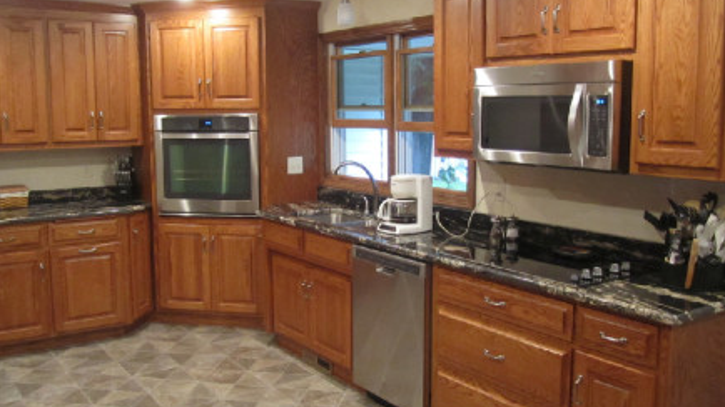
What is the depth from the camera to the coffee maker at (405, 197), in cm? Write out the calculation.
Opposite edges: (405, 174), (405, 235)
Physical span across the line of sight ≈ 31.9 cm
Apparent span = 235 − 174 = 61 px
Focal length ≈ 720 px
Depth = focal length × physical span / apparent span = 720 × 31.9 / 61 = 376.5 cm
